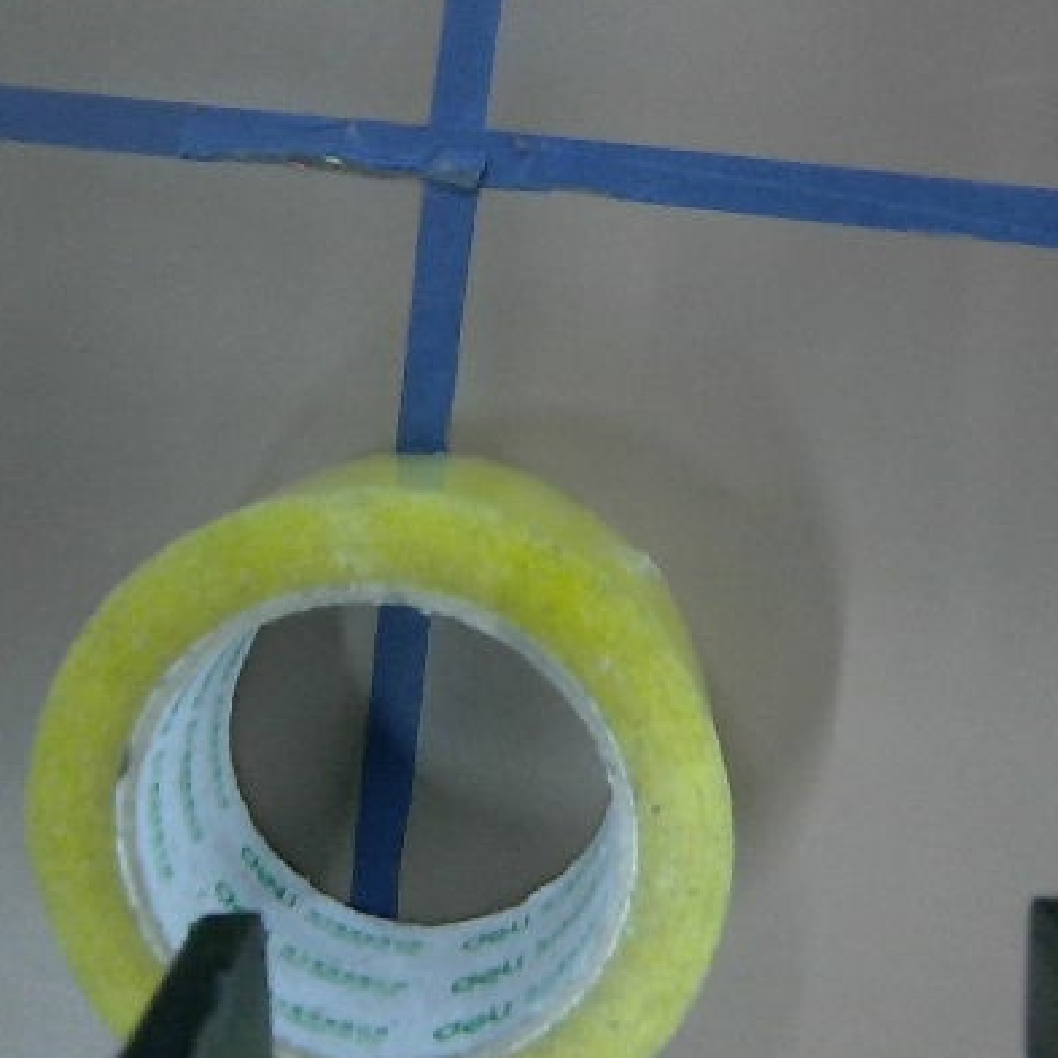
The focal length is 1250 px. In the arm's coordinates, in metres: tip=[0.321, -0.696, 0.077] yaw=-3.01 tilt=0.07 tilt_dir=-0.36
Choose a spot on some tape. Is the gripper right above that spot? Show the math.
Tape: at (502, 1018)
Going straight down, the gripper lands at: (640, 837)
Offset right in the image ≈ -0.024 m
Offset up in the image ≈ -0.035 m
Image right, in the arm's axes = (cos(yaw), sin(yaw)) = (cos(-3.01), sin(-3.01)) = (-0.991, -0.131)
Image up, in the arm's axes = (-sin(yaw), cos(yaw)) = (0.131, -0.991)
Move = offset right · image right + offset up · image up = -0.024 · (-0.991, -0.131) + (-0.035) · (0.131, -0.991) = (0.019, 0.038) m
Target = tip + move = (0.321, -0.696) + (0.019, 0.038) = (0.340, -0.658) m
Length of the move = √(0.019² + 0.038²) = 0.042 m
Lined up (within 0.02 m)? 0.042 ≥ 0.02, so no
